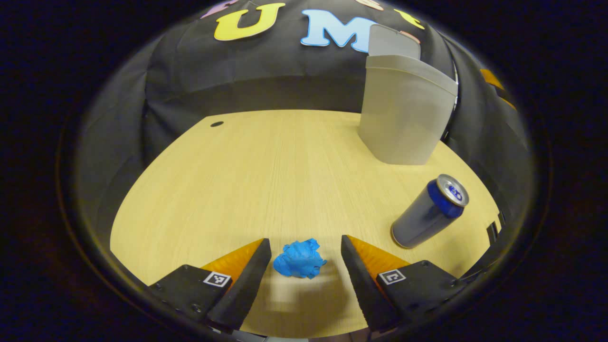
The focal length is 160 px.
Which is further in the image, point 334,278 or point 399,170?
point 399,170

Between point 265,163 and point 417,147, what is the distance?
344 millimetres

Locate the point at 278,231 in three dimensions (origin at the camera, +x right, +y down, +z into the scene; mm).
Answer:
(-31, 81, 184)

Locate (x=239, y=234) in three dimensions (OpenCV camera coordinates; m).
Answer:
(-0.083, 0.088, 0.176)

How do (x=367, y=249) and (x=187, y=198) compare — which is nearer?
(x=367, y=249)

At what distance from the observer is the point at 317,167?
0.287m

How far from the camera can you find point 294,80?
1.715ft

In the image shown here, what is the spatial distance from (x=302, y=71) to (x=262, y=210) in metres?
0.624

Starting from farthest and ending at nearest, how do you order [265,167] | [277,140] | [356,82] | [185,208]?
[356,82]
[277,140]
[265,167]
[185,208]

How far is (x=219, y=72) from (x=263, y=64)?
0.668 feet

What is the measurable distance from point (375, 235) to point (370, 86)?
338 mm

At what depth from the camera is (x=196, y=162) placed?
11.75 inches

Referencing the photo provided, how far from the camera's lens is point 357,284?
0.076 m

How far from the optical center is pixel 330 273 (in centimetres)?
13.9

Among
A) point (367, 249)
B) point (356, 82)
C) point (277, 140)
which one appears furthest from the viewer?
point (356, 82)

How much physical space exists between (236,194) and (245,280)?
182 millimetres

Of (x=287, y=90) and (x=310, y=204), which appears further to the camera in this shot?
(x=287, y=90)

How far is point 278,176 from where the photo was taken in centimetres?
26.5

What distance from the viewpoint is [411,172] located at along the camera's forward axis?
11.23 inches

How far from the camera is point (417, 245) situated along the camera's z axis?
143 mm

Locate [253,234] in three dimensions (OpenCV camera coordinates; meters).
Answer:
(-0.064, 0.086, 0.178)

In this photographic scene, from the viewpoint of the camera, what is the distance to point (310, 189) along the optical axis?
24.4 cm

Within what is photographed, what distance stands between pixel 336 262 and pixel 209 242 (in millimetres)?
168
